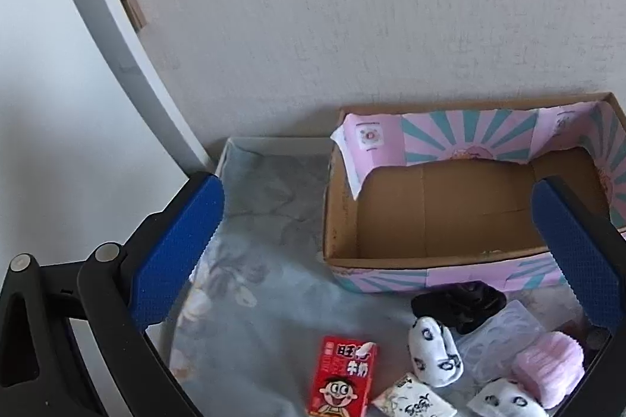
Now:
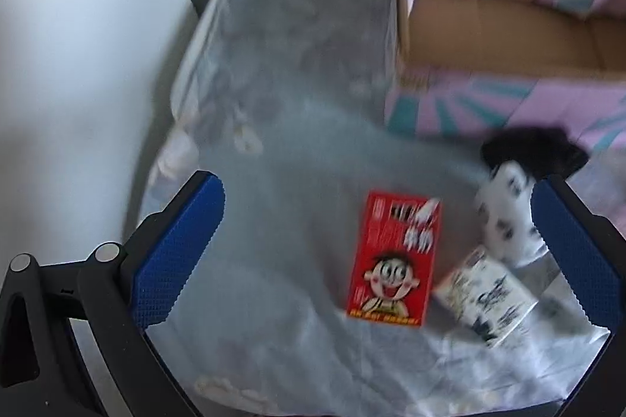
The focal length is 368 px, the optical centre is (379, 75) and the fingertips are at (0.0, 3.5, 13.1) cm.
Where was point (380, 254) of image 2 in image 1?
[330, 377]
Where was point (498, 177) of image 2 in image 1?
[416, 327]
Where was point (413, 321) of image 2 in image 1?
out of view
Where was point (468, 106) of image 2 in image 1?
[387, 280]
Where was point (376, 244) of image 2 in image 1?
[328, 370]
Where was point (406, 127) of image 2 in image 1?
[354, 289]
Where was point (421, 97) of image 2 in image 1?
[349, 277]
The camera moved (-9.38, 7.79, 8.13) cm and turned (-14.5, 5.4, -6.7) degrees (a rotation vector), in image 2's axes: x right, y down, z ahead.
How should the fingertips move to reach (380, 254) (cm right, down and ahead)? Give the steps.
In image 1: (330, 377)
Lens distortion: too large to triangulate
Depth by eye ≈ 20.7 cm
Right of the camera ≈ 0.0 cm
Down from the camera ≈ 11.0 cm
Offset = (right, down, depth) - fingertips = (0.0, 11.0, 20.7) - (0.0, 3.5, 13.1) = (0.0, 7.5, 7.6) cm
Would the fingertips close on that exact spot? no
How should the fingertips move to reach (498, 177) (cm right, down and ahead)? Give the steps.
In image 1: (416, 327)
Lens distortion: large, but it mostly cancels out here
With the camera's turn undone = (416, 327) rotated by (14.5, -5.4, 6.7) degrees = (358, 208)
Disparity in x = 358 - 498 = -140 px
Pixels from centre = 358 - 379 = -21 px
Depth = (focal length · move right - pixels from centre · move ahead) / disparity = (368 · (-9.38) - (-21) · 8.13) / (-140) = (-3451.84 - (-170.73)) / (-140) = -3281.11 / (-140) = 23.4 cm
Right of the camera ≈ 8.1 cm
Down from the camera ≈ 7.0 cm
Offset = (right, down, depth) - fingertips = (8.1, 7.0, 23.4) - (0.0, 3.5, 13.1) = (8.1, 3.5, 10.3) cm
Would the fingertips close on that exact spot? no
